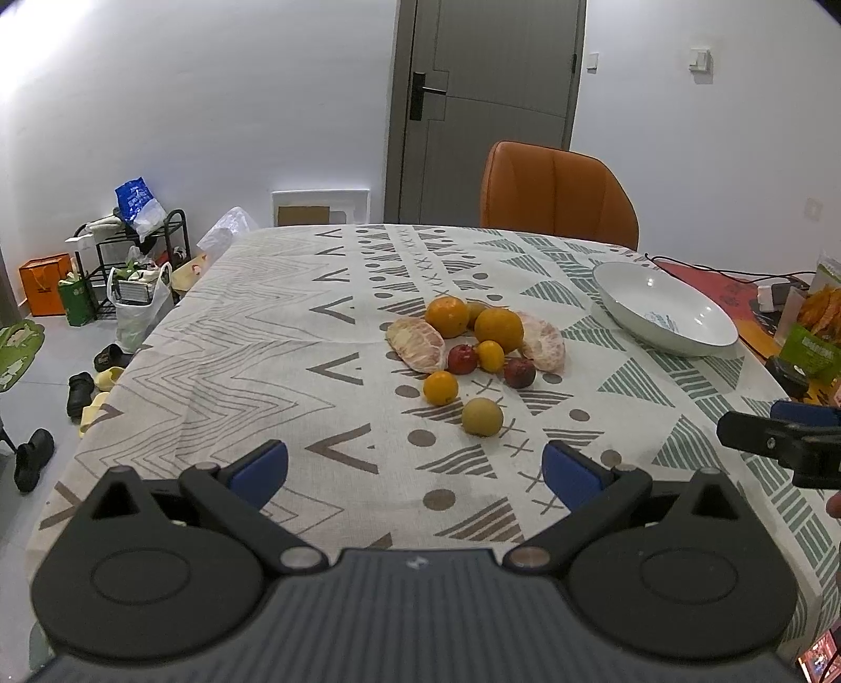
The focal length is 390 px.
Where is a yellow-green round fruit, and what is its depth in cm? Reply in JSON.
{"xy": [480, 416], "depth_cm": 25.3}
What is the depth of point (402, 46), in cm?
133.7
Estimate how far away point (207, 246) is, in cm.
150.7
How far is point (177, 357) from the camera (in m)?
0.293
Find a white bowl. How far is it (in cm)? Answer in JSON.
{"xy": [649, 302], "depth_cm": 46.1}
